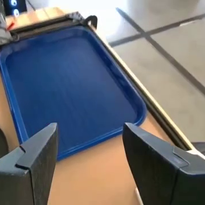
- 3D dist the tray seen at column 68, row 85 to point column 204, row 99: 1596 millimeters
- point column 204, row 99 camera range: 1806 millimeters
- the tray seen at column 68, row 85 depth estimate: 579 millimeters
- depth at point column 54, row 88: 567 millimeters
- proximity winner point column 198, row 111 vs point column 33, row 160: point column 33, row 160
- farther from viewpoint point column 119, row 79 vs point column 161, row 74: point column 161, row 74
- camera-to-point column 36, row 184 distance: 61 millimeters
